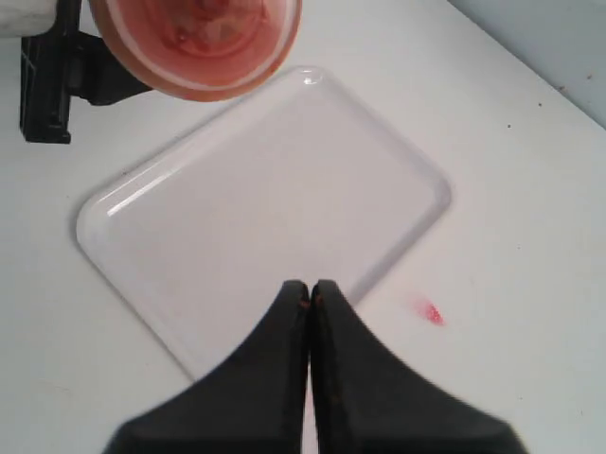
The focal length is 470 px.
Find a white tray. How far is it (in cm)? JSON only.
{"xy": [295, 184], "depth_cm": 39.3}
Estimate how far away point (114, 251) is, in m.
0.34
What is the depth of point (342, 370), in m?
0.07
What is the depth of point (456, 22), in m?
0.52
